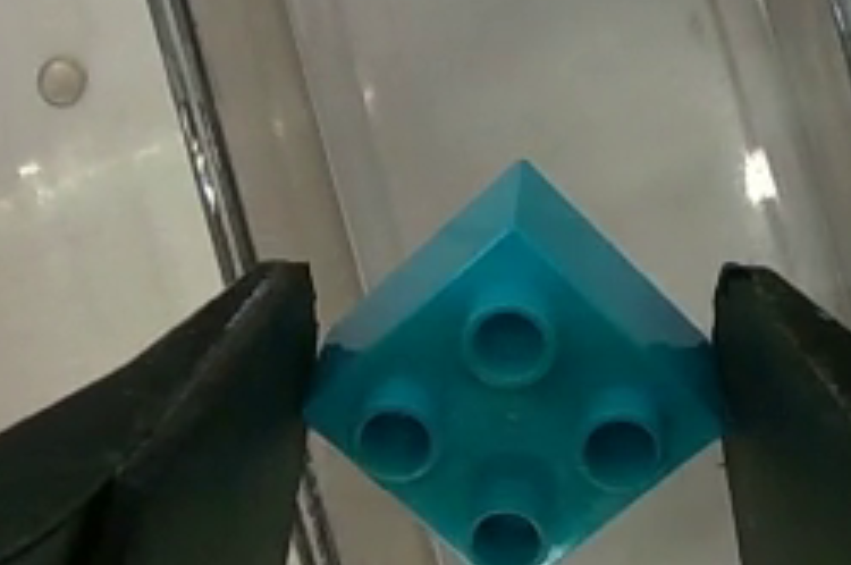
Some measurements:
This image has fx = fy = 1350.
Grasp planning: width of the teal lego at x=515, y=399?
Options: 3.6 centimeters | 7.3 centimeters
3.6 centimeters
